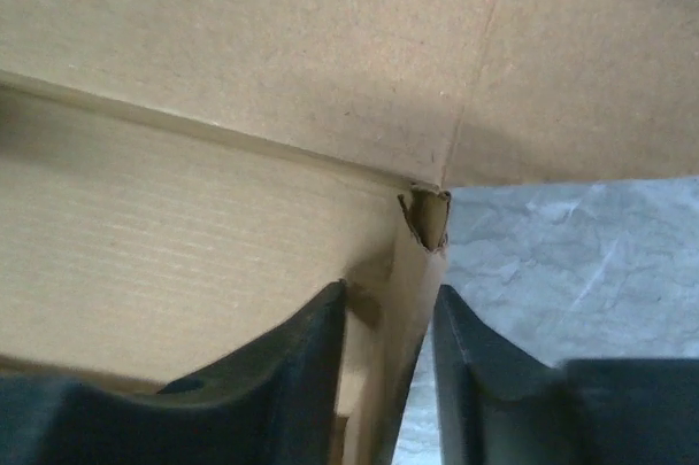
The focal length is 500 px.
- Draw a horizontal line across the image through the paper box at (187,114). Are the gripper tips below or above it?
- below
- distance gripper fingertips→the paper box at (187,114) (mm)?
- 79 mm
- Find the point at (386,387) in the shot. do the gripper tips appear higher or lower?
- higher
